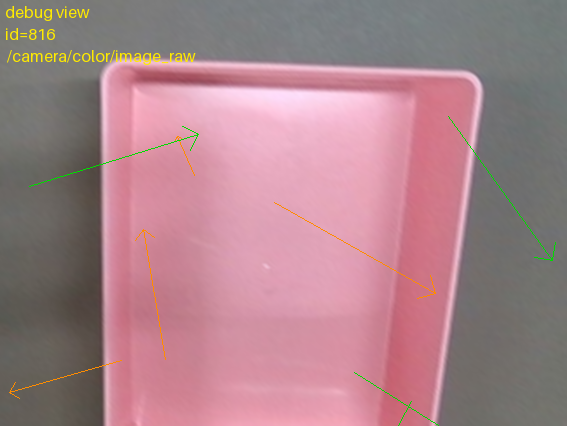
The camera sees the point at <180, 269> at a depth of 55 centimeters.
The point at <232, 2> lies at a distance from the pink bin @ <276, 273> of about 21 centimeters.
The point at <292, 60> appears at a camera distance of 52 centimeters.
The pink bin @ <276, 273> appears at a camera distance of 56 centimeters.
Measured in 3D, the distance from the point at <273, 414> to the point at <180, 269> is 15 centimeters.
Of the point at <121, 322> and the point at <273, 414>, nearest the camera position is the point at <121, 322>.
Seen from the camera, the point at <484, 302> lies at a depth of 58 centimeters.
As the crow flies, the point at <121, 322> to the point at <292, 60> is 24 centimeters.
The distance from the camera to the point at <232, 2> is 51 centimeters.
